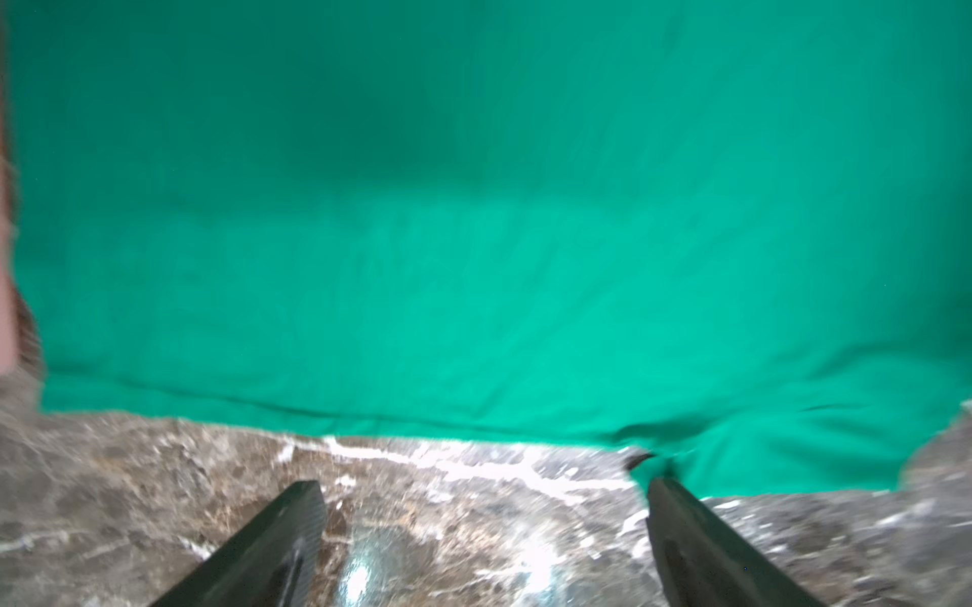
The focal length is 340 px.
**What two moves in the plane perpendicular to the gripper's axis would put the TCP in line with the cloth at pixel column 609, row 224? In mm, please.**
To line the gripper up with the cloth at pixel column 609, row 224 in its own frame, it should move 74 mm to the right and 37 mm up.

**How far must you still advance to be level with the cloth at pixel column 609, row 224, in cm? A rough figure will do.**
Estimated 13 cm.

